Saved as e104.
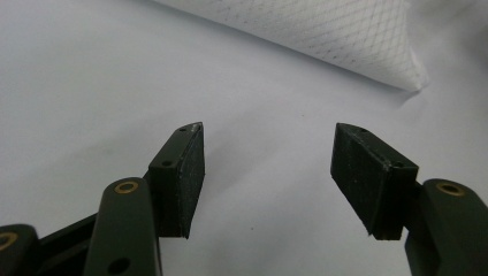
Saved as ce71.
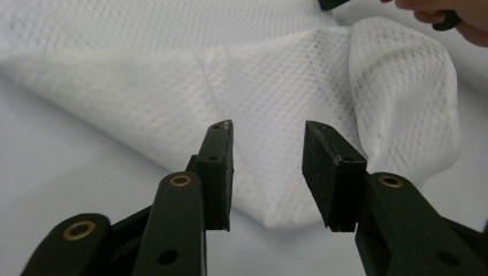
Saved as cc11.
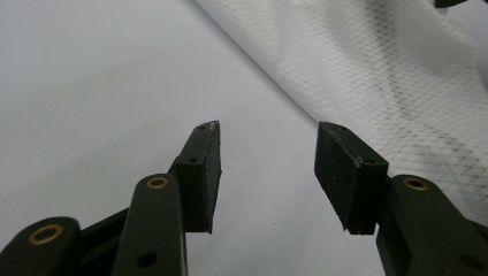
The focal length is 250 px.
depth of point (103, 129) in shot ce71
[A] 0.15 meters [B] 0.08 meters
[A] 0.15 meters
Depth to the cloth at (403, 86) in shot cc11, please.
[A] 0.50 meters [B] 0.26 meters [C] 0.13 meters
[B] 0.26 meters
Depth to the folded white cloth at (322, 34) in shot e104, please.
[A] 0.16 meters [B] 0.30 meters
[A] 0.16 meters
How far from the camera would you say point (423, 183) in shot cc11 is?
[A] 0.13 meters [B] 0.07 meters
[B] 0.07 meters
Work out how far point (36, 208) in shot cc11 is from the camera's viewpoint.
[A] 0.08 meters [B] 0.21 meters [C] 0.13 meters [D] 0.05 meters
[C] 0.13 meters
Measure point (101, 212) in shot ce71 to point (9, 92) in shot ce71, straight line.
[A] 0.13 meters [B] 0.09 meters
[B] 0.09 meters
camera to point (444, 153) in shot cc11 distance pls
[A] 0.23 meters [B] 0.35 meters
[A] 0.23 meters
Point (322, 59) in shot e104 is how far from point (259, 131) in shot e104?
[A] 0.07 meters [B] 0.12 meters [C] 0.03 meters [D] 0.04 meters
[A] 0.07 meters
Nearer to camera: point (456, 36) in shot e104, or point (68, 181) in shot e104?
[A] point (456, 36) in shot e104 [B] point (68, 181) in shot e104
[B] point (68, 181) in shot e104
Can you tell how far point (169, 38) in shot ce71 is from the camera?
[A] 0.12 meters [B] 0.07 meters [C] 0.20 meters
[C] 0.20 meters
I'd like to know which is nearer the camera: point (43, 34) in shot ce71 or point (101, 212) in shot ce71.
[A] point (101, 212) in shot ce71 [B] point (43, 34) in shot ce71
[A] point (101, 212) in shot ce71
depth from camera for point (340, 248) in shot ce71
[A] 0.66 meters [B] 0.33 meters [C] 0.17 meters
[C] 0.17 meters
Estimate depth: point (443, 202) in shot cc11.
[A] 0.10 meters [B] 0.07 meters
[B] 0.07 meters
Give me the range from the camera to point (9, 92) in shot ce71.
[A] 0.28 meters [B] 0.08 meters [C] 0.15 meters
[C] 0.15 meters
